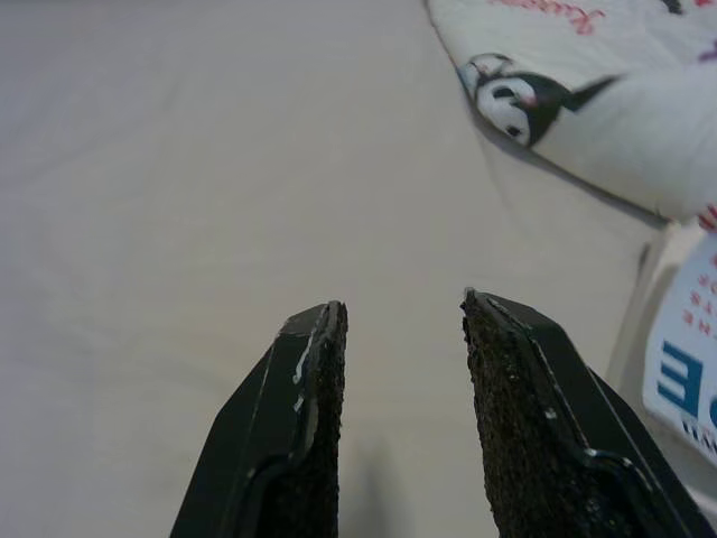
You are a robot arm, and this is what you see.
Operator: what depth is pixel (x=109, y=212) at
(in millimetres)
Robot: 392 millimetres from the camera.
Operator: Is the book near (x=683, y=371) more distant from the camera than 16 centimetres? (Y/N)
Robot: Y
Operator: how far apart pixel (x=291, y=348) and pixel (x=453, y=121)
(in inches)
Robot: Roughly 17.0 inches in a straight line.
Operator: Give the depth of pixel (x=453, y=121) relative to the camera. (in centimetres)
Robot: 46.4 centimetres or so.
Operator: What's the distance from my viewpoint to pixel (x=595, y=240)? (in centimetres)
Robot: Around 35.3 centimetres.
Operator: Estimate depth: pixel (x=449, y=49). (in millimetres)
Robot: That's 554 millimetres.
